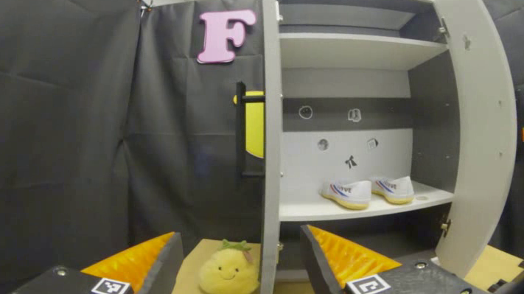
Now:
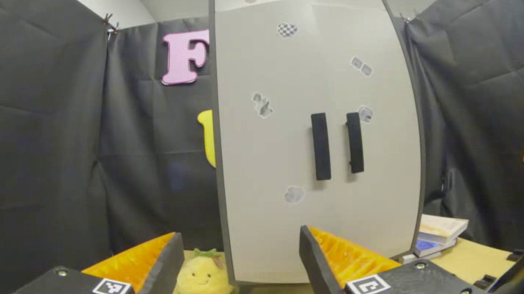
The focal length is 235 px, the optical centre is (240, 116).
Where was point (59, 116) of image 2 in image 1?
[85, 91]
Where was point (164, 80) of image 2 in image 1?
[200, 59]
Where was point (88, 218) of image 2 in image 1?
[107, 199]
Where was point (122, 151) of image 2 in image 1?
[150, 130]
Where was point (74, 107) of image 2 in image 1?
[103, 83]
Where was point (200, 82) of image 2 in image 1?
[237, 63]
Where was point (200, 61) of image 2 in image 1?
[238, 41]
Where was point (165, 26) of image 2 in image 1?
[202, 4]
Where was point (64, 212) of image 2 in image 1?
[82, 192]
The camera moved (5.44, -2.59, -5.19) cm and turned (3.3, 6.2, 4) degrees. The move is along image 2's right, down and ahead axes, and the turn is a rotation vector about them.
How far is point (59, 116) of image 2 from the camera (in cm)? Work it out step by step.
In image 1: (85, 91)
Lens distortion: too large to triangulate
Estimated depth ≈ 83.5 cm
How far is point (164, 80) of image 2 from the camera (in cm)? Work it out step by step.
In image 1: (200, 59)
Lens distortion: too large to triangulate
Estimated depth ≈ 123.5 cm
